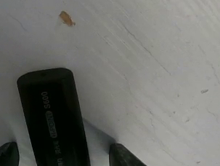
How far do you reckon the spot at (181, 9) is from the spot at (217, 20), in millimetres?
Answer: The distance separating the spot at (181, 9) and the spot at (217, 20) is roughly 16 mm.
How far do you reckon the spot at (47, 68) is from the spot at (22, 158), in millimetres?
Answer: The distance separating the spot at (47, 68) and the spot at (22, 158) is roughly 56 mm.
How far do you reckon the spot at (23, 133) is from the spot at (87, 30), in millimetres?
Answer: The distance separating the spot at (23, 133) and the spot at (87, 30) is roughly 60 mm.
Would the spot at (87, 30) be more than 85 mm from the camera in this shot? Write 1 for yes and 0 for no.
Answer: 1
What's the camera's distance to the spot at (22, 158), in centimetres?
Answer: The estimated depth of the spot at (22, 158) from the camera is 14.6 cm.
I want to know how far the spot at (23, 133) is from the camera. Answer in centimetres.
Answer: From where the picture was taken, the spot at (23, 133) is about 13.8 cm away.
